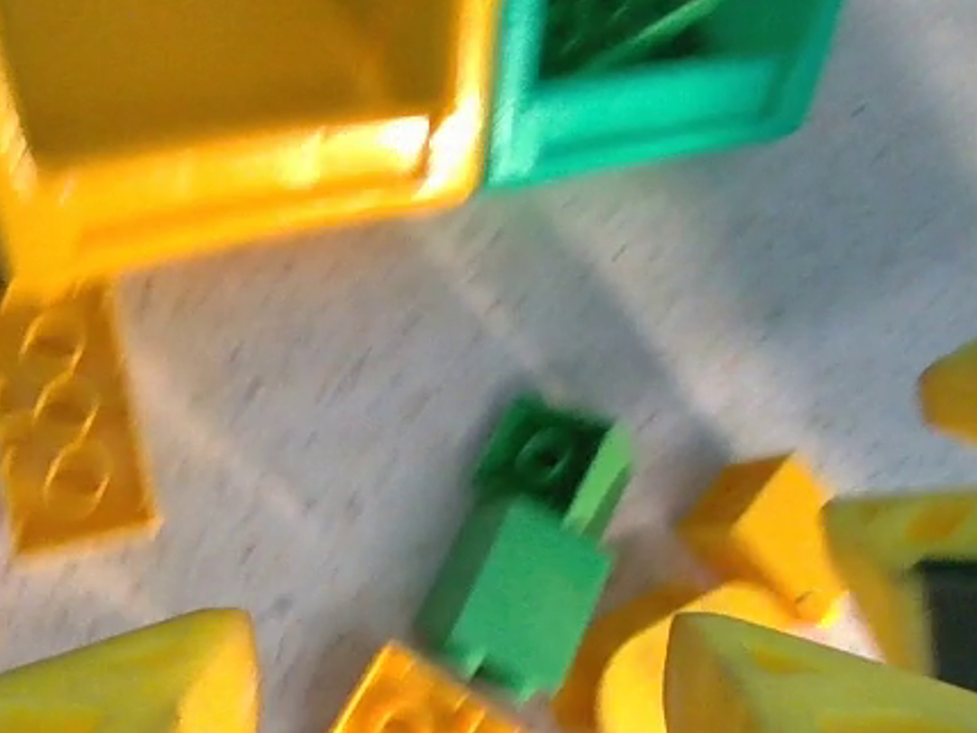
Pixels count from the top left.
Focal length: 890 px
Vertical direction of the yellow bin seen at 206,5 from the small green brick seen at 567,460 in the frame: up
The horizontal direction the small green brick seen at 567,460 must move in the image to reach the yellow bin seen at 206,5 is left.
